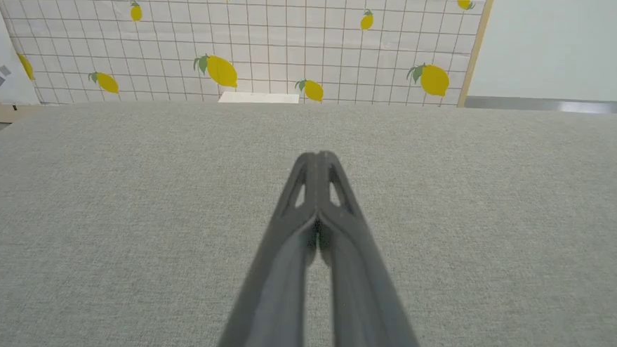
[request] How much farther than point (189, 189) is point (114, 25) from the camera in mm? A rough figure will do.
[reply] 556mm.
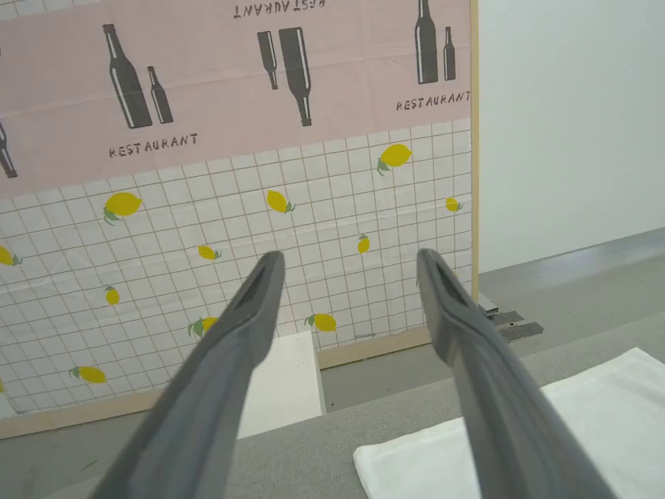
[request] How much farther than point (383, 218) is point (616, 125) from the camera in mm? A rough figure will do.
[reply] 189mm.
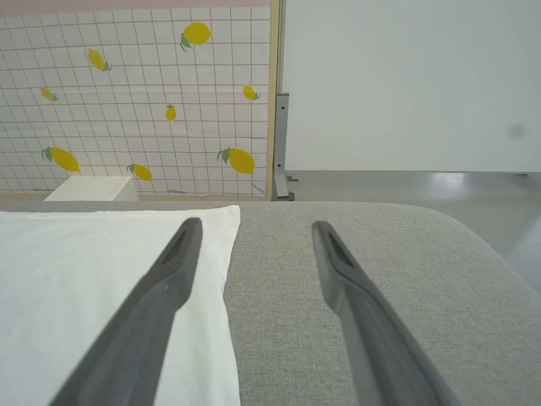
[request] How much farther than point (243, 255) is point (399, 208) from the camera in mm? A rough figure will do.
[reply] 133mm.
